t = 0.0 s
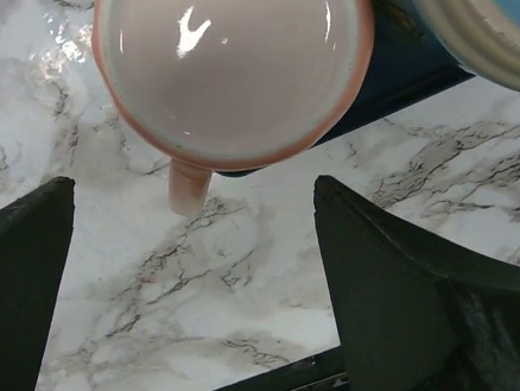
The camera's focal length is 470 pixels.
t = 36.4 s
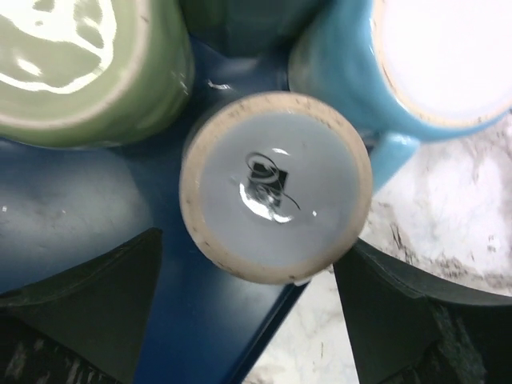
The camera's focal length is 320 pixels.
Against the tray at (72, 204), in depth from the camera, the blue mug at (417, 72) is closer.
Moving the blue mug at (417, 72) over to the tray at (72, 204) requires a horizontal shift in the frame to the left.
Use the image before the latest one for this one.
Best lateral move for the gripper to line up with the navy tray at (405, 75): right.
